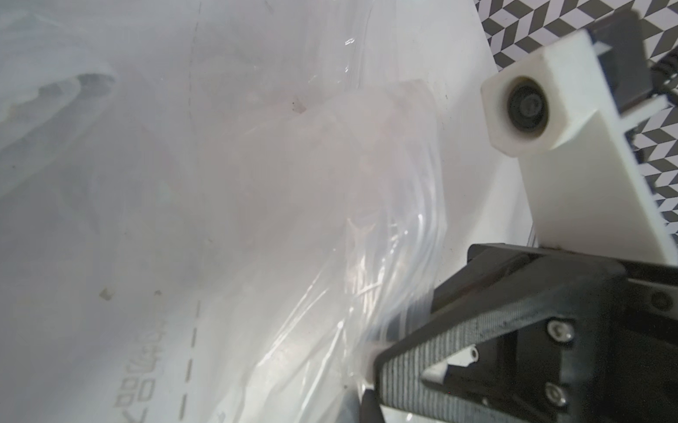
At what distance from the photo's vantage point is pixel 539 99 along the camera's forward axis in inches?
3.67

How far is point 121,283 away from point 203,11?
0.447 ft

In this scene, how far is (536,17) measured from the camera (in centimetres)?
43.3

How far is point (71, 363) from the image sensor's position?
108 millimetres

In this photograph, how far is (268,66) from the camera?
184 millimetres

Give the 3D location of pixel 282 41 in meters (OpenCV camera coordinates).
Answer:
(-0.037, -0.102, 0.193)

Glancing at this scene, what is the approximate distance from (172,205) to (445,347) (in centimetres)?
12.9

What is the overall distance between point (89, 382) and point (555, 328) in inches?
6.78

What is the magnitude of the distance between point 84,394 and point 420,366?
129 millimetres

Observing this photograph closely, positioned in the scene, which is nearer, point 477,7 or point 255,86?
point 255,86

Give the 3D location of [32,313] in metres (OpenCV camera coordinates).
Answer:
(-0.112, 0.035, 0.104)

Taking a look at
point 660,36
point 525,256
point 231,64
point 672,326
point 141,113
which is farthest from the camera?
point 660,36

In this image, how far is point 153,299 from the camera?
0.13 m

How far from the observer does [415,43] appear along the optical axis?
1.020 feet

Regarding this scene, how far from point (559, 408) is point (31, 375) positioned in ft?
0.61

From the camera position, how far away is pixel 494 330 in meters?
0.09

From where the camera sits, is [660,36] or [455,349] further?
[660,36]

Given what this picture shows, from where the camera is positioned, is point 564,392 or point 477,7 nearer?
point 564,392

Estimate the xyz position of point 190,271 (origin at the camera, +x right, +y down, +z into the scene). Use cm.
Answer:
(-7.1, 2.7, 13.8)

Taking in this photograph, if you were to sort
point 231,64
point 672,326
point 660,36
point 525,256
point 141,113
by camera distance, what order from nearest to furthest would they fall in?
point 672,326
point 525,256
point 141,113
point 231,64
point 660,36

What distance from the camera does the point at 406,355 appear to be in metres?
0.09

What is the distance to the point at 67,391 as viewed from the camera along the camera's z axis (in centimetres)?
10.7

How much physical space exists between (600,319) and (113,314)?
179 millimetres
